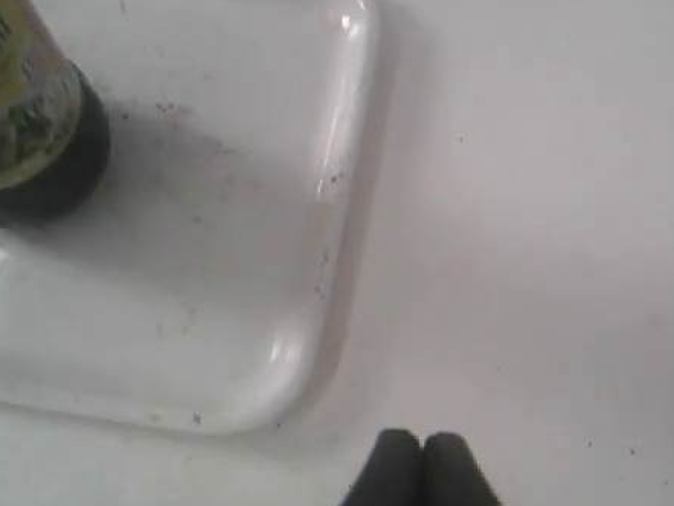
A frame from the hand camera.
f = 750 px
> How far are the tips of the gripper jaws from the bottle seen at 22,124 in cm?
About 18.6 cm.
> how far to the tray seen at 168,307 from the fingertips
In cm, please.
About 18.1 cm.
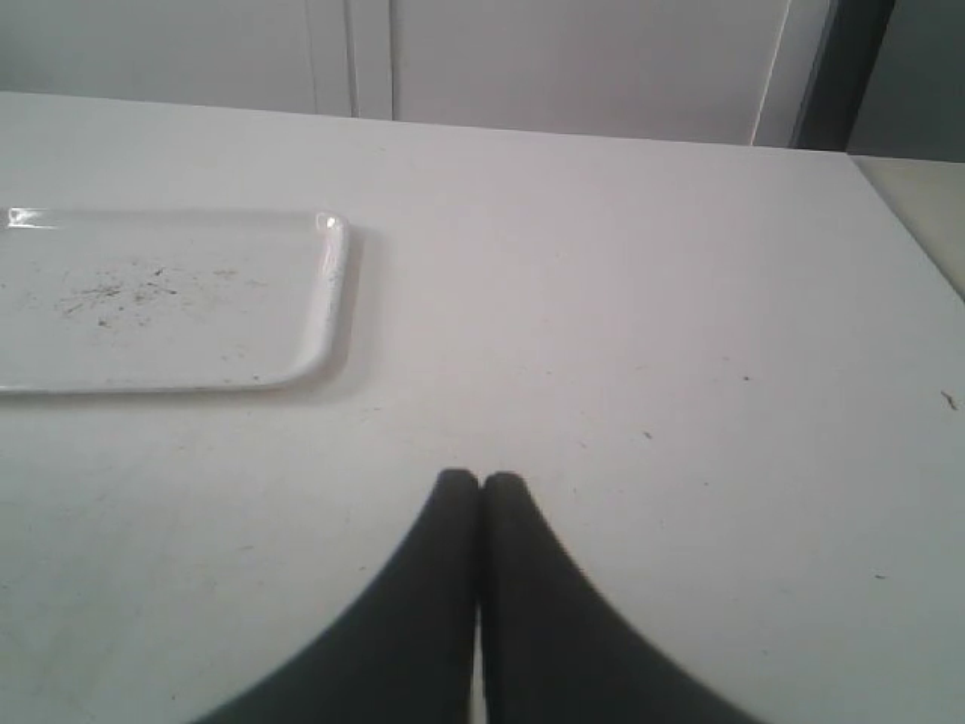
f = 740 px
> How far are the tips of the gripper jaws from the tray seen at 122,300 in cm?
About 39.2 cm.
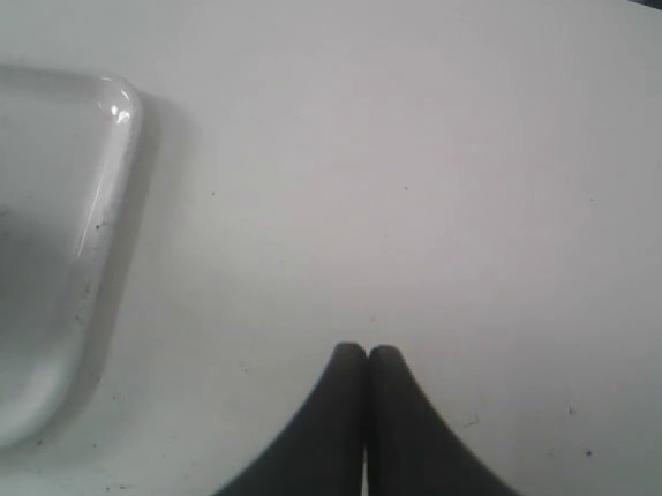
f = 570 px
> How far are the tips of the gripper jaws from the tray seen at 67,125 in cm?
About 25.1 cm.
